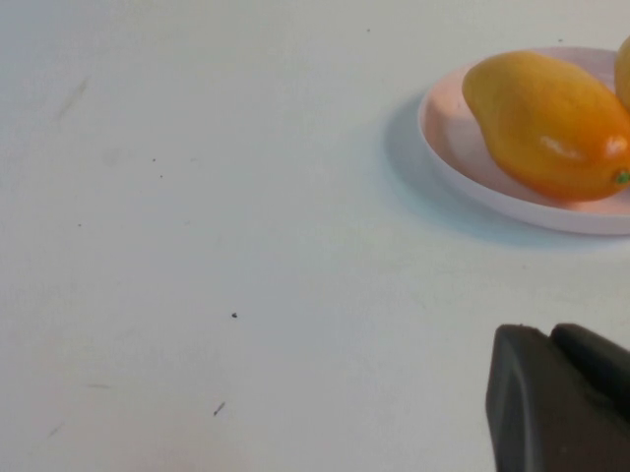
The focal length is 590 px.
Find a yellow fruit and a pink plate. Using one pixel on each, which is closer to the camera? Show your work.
Yellow fruit: pixel (554, 127), depth ≈ 29.4 cm
Pink plate: pixel (449, 130), depth ≈ 39.7 cm
Comparison: 29.4 < 39.7
Closer to the camera: yellow fruit
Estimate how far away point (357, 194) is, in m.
0.363
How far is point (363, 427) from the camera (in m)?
0.246
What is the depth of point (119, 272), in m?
0.335
